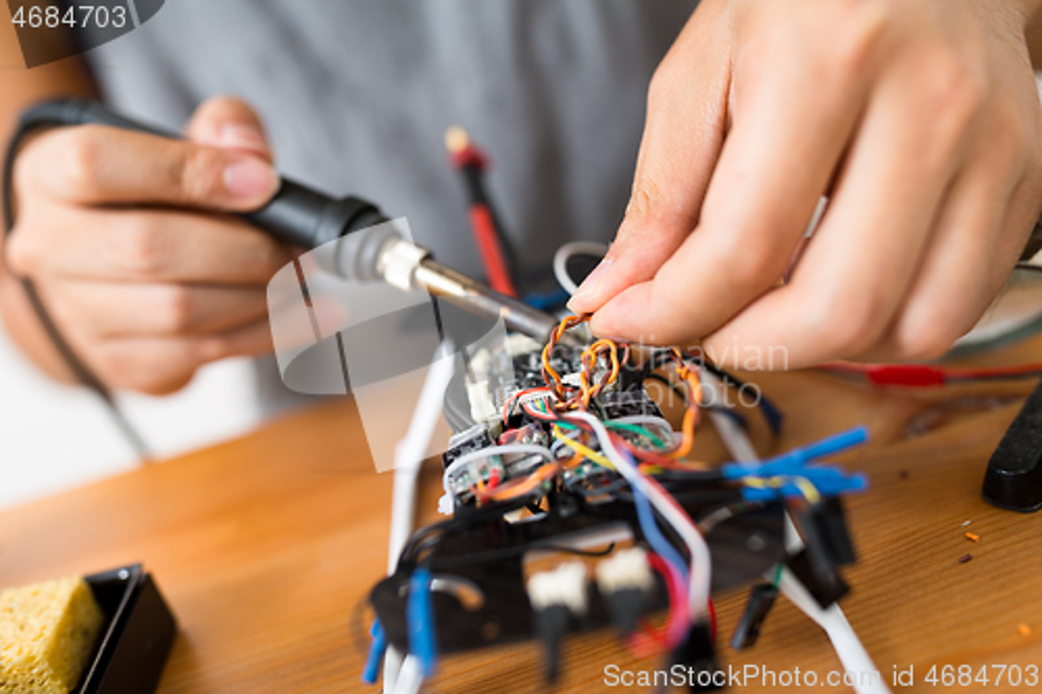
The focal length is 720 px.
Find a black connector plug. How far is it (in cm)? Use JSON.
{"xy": [557, 609], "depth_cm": 13.4}
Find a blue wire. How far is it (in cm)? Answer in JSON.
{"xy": [655, 530], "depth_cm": 14.9}
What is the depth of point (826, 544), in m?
0.13
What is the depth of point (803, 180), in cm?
16.4
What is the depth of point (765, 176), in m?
0.17
